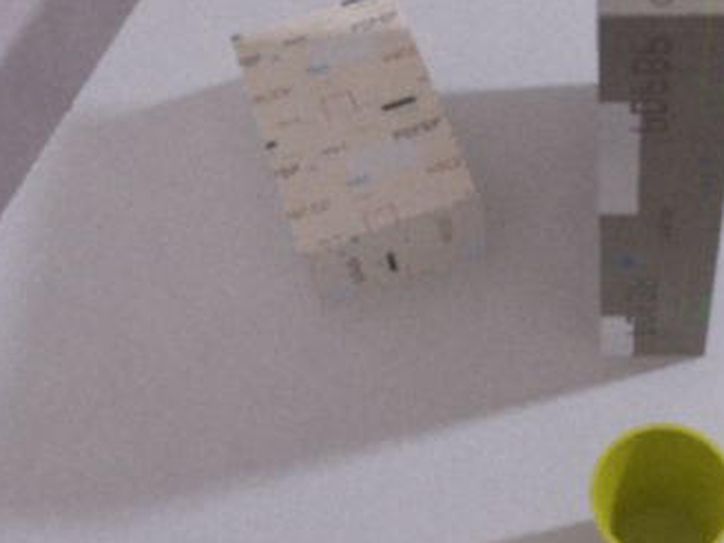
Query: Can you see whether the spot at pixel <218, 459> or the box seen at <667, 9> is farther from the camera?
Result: spot at pixel <218, 459>
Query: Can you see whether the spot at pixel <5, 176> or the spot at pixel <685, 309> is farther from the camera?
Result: spot at pixel <5, 176>
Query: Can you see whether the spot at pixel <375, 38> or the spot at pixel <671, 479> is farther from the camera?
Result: spot at pixel <375, 38>
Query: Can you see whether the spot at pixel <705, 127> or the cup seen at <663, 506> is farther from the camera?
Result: cup seen at <663, 506>
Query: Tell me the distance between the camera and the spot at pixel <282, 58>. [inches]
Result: 32.7
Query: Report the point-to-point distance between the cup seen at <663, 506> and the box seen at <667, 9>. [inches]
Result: 12.0
